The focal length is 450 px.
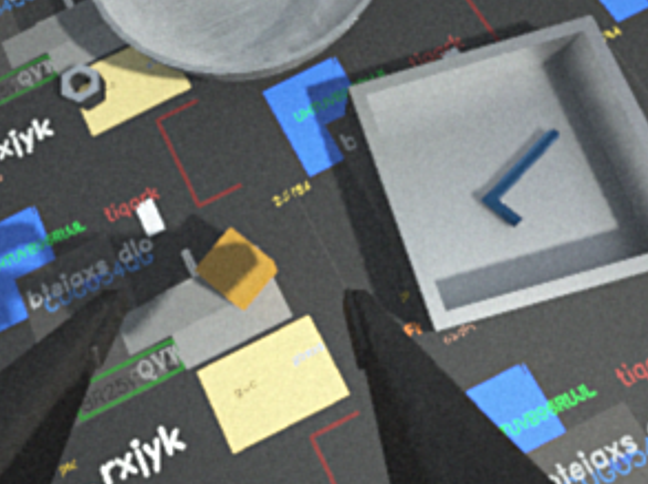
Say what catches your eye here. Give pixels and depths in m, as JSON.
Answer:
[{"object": "block", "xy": [237, 268], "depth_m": 0.187}, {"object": "nut", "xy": [78, 82], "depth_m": 0.226}, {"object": "hex key", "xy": [516, 177], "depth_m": 0.220}, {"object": "tray", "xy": [556, 200], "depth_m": 0.224}]

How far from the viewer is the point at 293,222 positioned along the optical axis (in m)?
0.218

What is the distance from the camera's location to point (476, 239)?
21.7 cm

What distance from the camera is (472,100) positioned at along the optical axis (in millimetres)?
234

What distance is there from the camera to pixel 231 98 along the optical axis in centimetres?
23.2

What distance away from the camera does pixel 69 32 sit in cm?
23.7

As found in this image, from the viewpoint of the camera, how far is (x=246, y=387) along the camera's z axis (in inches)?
7.82

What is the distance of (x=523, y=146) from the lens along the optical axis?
0.752ft

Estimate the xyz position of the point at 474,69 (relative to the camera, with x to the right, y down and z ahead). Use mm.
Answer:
(67, -79, 223)

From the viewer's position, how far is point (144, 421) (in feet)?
0.631

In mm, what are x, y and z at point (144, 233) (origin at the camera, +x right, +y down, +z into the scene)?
(-90, -4, 213)

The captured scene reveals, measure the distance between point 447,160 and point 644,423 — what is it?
138 mm
